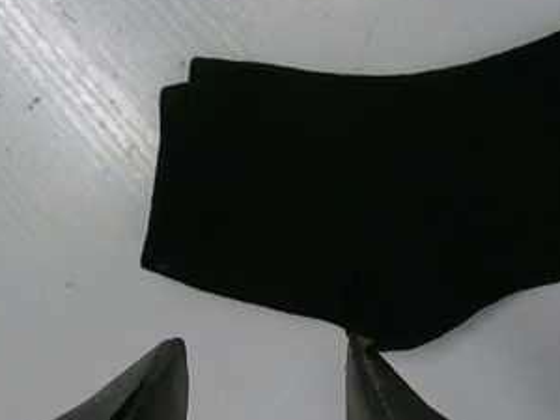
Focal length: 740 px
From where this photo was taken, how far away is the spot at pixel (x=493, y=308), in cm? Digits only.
27.6
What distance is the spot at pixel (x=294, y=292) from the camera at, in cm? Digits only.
28.3
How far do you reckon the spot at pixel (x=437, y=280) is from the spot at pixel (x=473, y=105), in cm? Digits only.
6.5
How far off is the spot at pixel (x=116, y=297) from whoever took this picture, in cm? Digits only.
30.2
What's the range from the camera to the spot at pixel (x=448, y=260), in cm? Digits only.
27.2
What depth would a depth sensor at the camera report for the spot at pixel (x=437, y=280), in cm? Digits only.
27.3
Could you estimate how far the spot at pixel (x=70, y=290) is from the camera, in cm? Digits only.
30.5
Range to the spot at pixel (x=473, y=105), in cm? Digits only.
26.6
